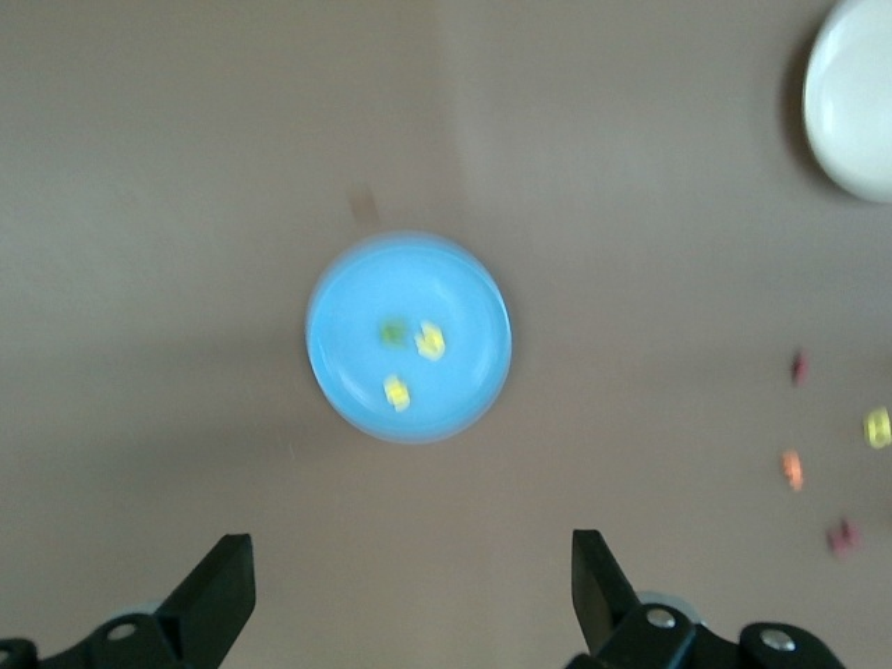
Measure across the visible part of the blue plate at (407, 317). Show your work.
True size ~ 20.1 cm
Edge pixels: (307, 337), (510, 337)
Size in the image = 510 - 307 = 203 px
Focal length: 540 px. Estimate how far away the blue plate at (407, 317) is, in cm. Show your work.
Depth = focal length * true size / size in the image = 540 * 20.1 / 203 = 53.5 cm
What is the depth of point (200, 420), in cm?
56.1
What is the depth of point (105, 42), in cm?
49.2
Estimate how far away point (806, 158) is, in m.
0.543
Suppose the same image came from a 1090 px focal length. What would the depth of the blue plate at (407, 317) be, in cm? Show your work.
Depth = focal length * true size / size in the image = 1090 * 20.1 / 203 = 107.9 cm
